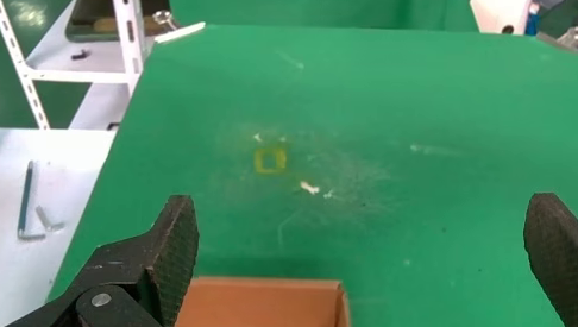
depth reading for the spot at pixel (253, 322): 37.0cm.
the spot at pixel (68, 62) z distance from camera: 152.1cm.
closer one (the spot at pixel (106, 5), the spot at pixel (532, 148)): The spot at pixel (532, 148).
the spot at pixel (253, 322) → the spot at pixel (106, 5) length: 160.8cm.
the spot at pixel (362, 261) depth: 42.9cm.
